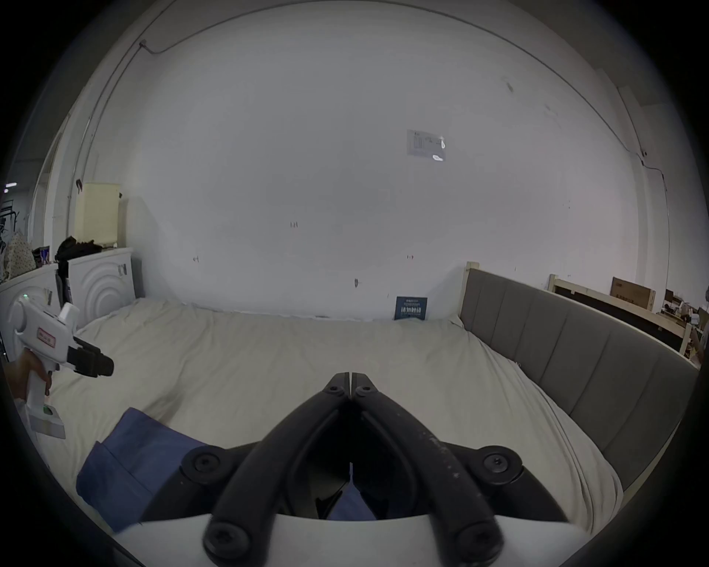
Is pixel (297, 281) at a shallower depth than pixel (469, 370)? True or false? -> False
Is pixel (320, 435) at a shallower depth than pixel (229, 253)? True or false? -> True
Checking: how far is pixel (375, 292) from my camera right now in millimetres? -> 1102 millimetres
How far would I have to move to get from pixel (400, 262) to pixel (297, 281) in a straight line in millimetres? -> 549 millimetres
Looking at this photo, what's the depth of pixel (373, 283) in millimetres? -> 1093 millimetres
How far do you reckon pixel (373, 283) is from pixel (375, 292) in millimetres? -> 49 millimetres
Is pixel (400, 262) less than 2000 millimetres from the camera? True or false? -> True
